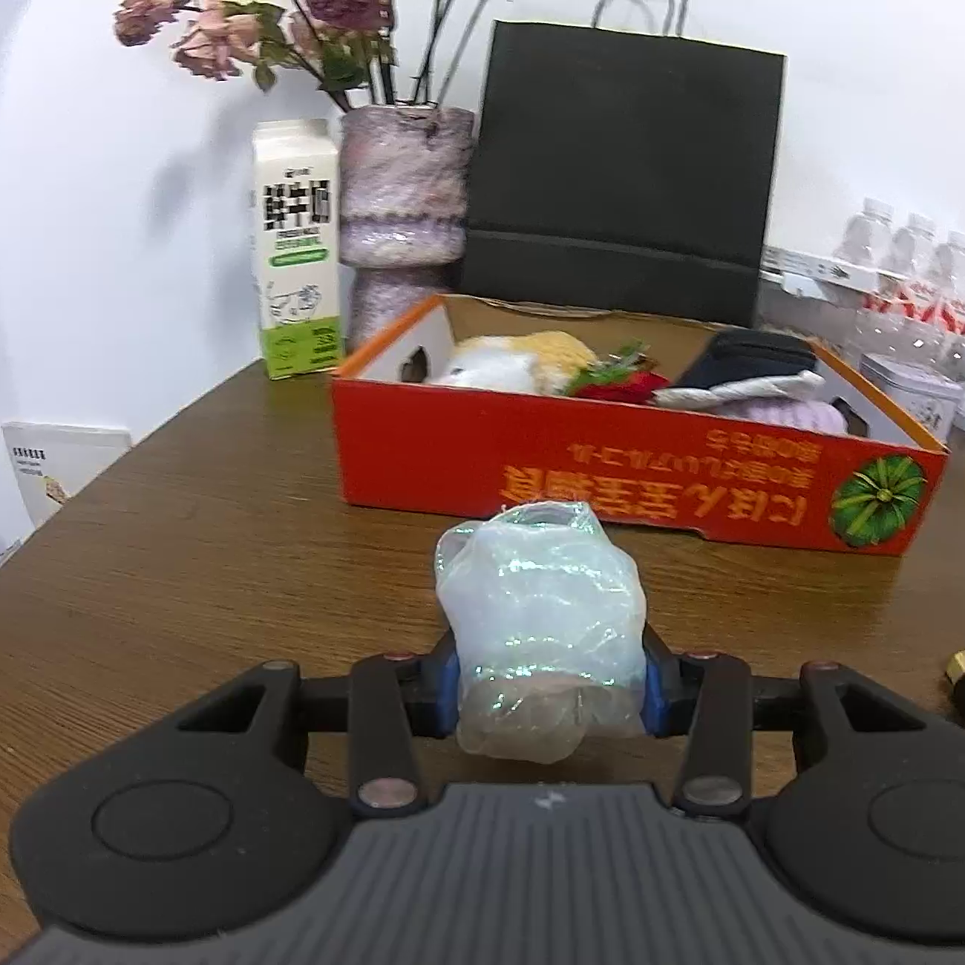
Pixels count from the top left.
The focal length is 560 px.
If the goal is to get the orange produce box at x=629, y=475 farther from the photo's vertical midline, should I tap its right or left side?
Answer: Left
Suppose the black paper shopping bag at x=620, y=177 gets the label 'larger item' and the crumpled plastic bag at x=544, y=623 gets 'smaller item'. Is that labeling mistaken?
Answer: No
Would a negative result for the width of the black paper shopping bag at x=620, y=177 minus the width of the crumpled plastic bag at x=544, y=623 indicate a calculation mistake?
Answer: Yes
